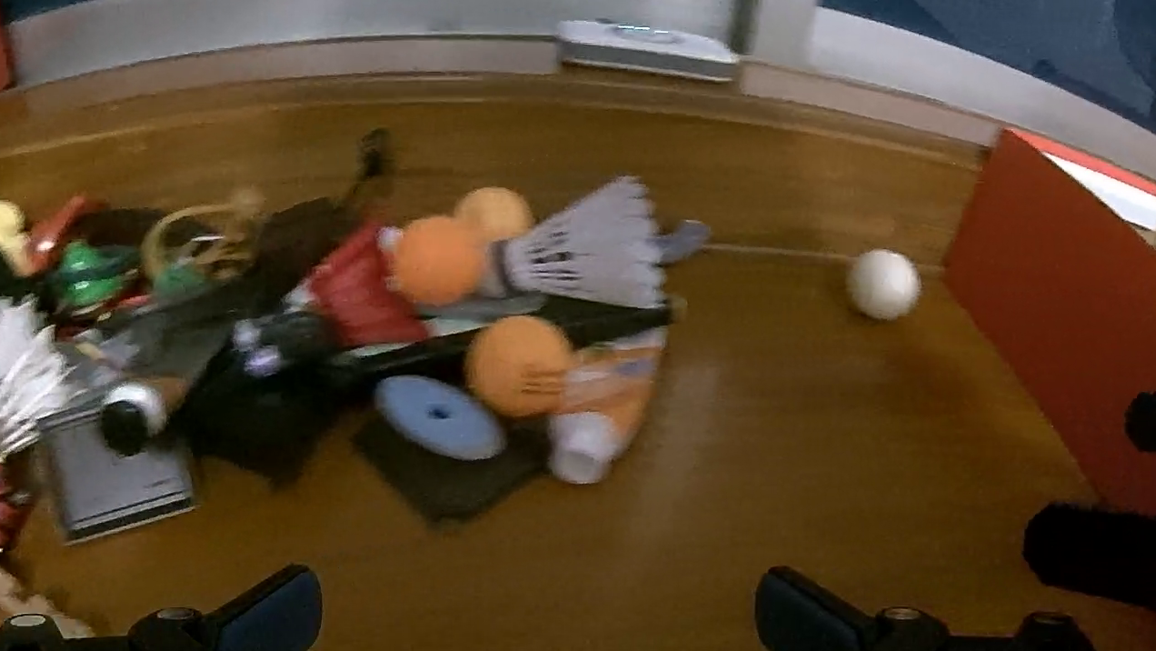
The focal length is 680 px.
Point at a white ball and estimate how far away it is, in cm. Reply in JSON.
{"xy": [883, 284], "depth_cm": 33.8}
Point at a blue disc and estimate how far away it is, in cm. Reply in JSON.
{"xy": [441, 417], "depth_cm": 26.2}
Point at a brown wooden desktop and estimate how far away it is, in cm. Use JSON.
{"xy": [618, 534], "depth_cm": 24.4}
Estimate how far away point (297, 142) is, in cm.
32.2
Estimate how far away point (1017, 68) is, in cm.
41.2
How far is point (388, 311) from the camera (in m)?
0.290
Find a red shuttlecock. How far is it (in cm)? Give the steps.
Location: (363, 293)
Edges: (339, 246), (383, 343)
Size in the image = √((383 - 339)² + (343 - 246)²) = 107 px
Physical size ≈ 4.6 cm
Depth = focal length · physical size / size in the image = 680 · 4.6 / 107 = 29.2 cm
